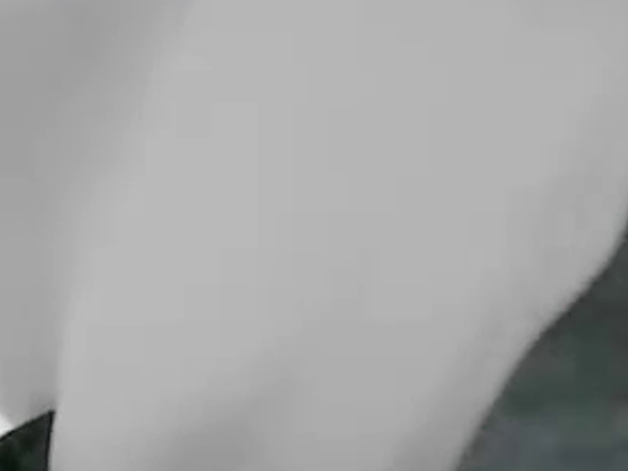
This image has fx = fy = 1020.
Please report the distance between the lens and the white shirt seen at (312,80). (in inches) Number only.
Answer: 4.9
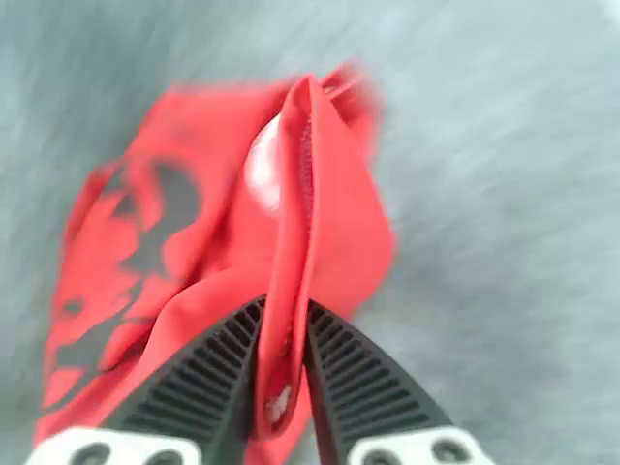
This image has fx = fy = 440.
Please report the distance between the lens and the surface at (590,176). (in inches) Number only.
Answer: 11.6
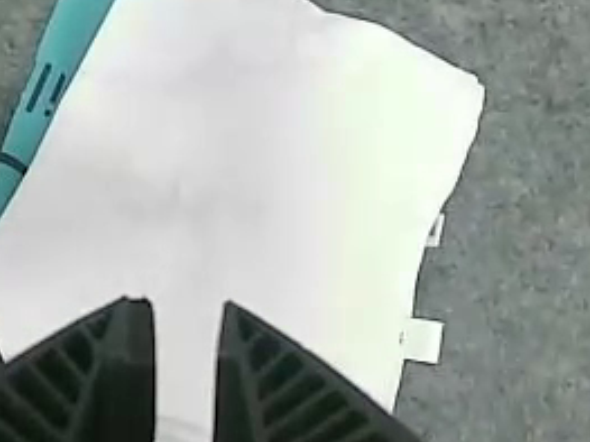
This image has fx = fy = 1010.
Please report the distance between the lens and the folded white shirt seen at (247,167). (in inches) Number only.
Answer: 13.1
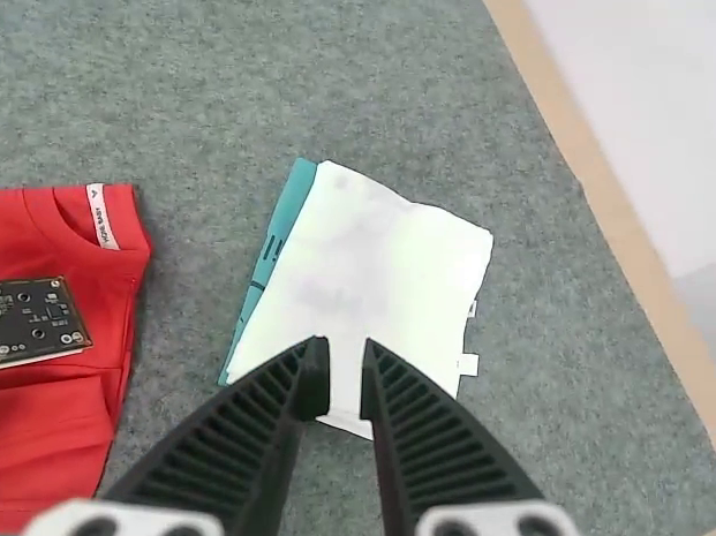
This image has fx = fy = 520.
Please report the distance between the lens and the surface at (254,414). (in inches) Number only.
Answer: 4.1
